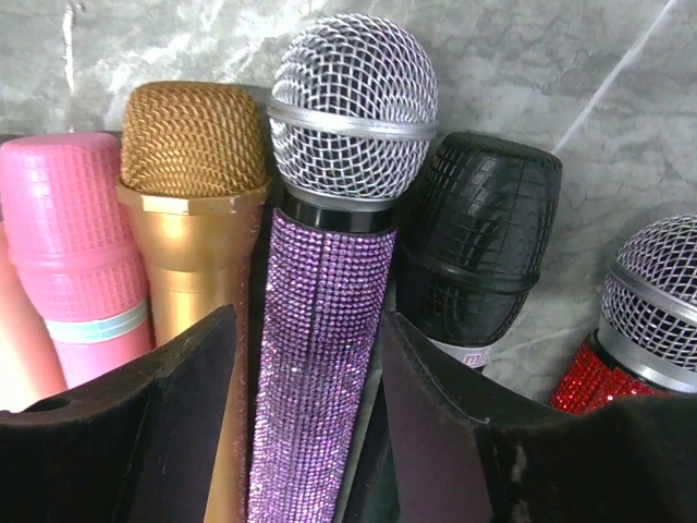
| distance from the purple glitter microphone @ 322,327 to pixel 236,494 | 10 cm. |
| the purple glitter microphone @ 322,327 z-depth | 15 cm. |
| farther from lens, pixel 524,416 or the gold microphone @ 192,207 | The gold microphone @ 192,207. |
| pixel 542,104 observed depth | 16 cm. |
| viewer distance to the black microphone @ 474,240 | 14 cm. |
